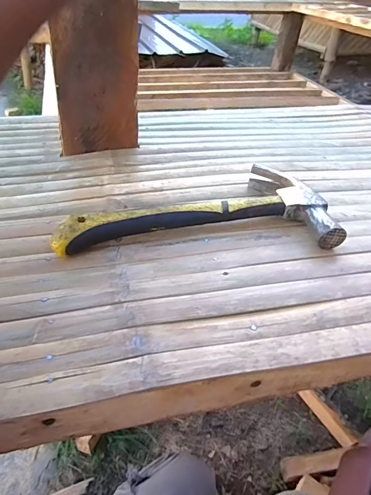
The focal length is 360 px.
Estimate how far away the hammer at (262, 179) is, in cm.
34.1
